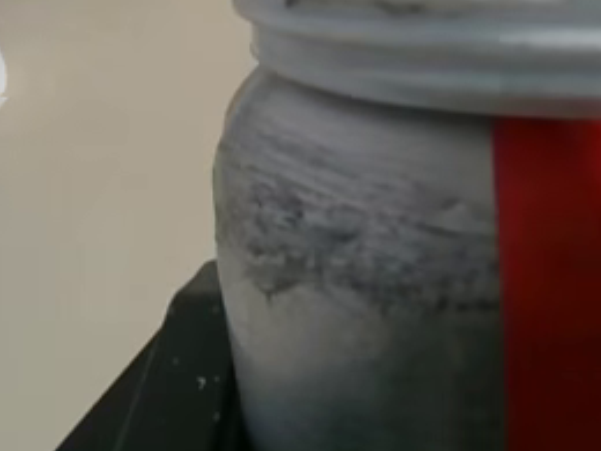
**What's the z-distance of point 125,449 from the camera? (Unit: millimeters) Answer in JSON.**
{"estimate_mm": 65}

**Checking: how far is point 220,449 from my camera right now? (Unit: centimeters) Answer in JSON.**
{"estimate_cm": 6.5}

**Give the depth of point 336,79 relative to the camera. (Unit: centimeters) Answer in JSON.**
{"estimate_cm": 5.7}

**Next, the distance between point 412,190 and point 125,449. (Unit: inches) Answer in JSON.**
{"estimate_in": 1.1}

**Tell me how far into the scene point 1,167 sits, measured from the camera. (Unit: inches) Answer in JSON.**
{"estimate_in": 15.2}

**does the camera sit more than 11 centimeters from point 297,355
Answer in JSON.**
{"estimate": false}

